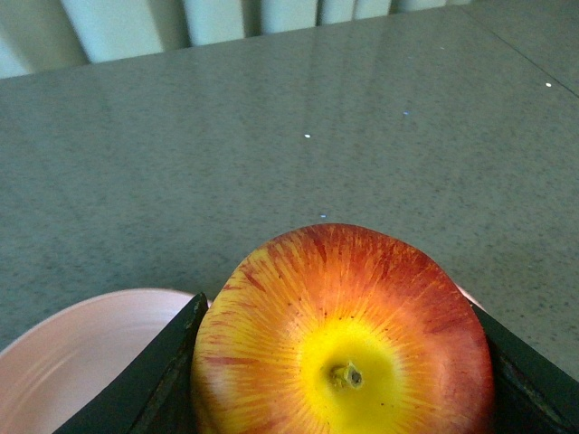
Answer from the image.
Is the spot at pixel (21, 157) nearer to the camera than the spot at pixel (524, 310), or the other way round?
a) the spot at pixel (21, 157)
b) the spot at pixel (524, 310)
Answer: b
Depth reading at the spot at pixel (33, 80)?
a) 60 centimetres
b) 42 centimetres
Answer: b
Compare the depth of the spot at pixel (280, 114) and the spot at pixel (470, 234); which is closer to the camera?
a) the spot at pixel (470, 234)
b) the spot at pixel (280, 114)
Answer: a
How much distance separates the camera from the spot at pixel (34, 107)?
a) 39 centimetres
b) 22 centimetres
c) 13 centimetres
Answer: a
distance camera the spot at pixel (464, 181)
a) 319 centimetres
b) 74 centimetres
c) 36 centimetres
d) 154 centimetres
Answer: c
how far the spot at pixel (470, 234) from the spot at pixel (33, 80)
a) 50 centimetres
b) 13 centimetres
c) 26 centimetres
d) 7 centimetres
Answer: a
